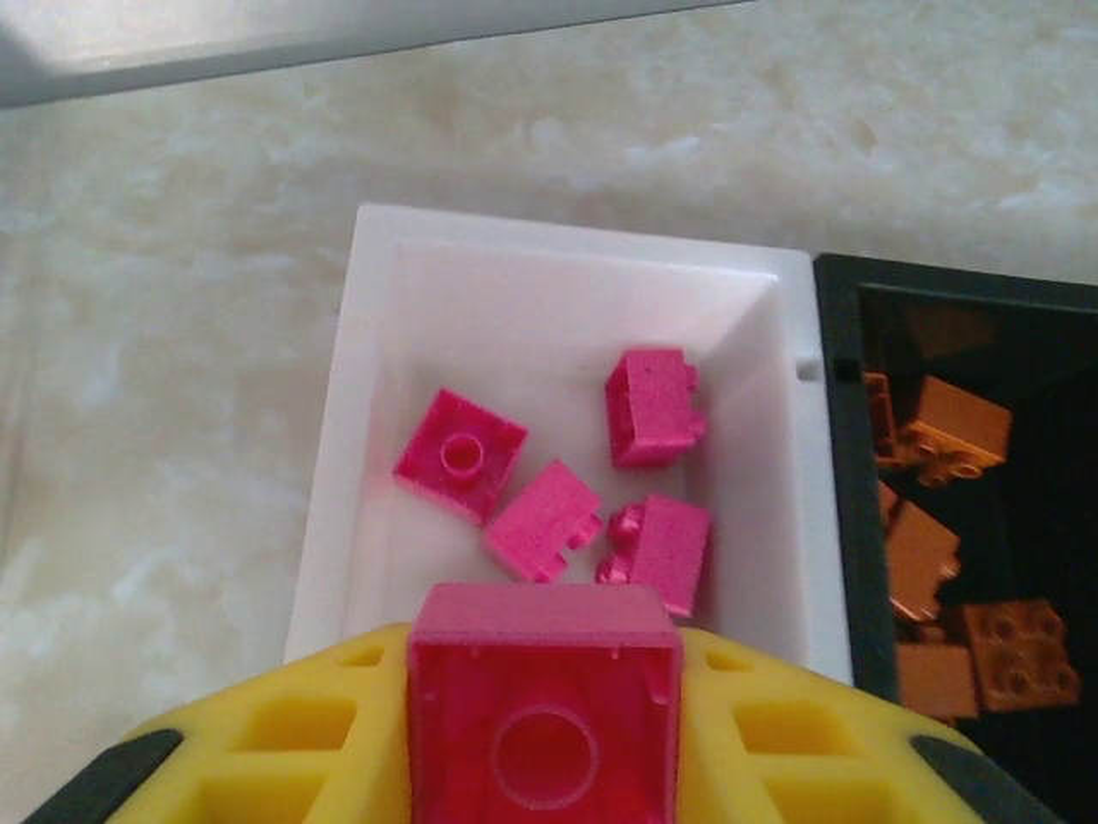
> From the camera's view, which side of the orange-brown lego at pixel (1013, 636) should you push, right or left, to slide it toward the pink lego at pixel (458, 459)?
right
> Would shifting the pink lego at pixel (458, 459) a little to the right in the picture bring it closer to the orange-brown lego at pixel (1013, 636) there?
yes
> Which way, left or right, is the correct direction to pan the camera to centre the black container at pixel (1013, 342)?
right
